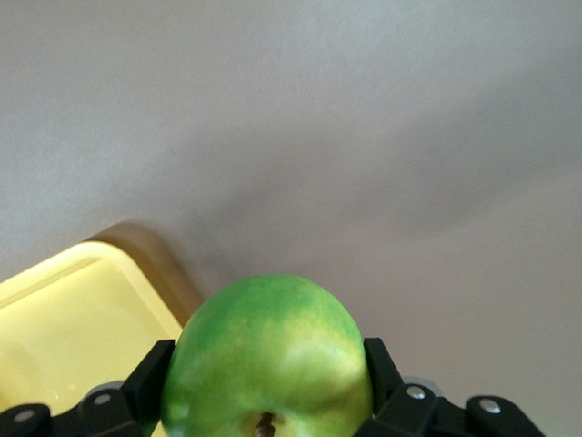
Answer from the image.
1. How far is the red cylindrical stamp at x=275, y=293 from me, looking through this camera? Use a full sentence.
I can't find the red cylindrical stamp in this picture.
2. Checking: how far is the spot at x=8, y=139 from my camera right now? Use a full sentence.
Seen from the camera, the spot at x=8, y=139 lies at a depth of 0.281 metres.
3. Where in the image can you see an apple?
x=268, y=360
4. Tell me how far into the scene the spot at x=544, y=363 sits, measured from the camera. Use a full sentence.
From where the picture was taken, the spot at x=544, y=363 is about 0.345 metres away.
